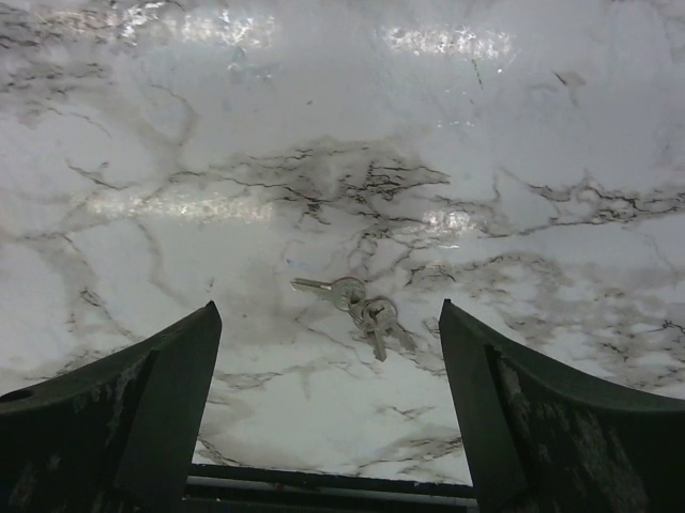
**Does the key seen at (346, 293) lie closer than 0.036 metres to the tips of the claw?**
no

